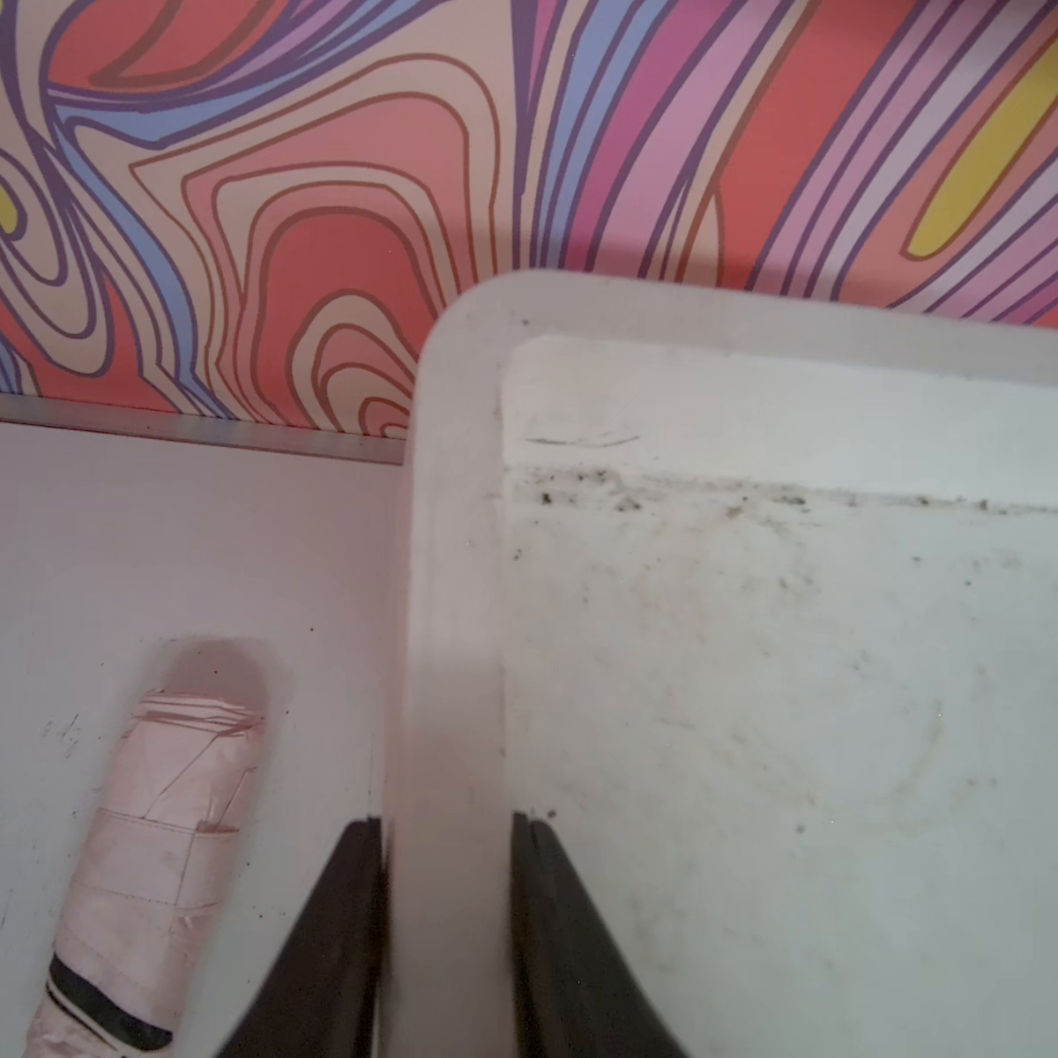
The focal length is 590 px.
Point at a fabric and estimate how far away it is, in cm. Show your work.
Location: (150, 883)
Edges: (79, 863), (218, 912)
Apparent span = √((218 - 79)² + (912 - 863)²) = 147 px
True span ≈ 6.4 cm
Depth = focal length · true span / apparent span = 590 · 6.4 / 147 = 25.7 cm
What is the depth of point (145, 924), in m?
0.252
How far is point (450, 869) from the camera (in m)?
0.078
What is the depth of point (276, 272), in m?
0.336
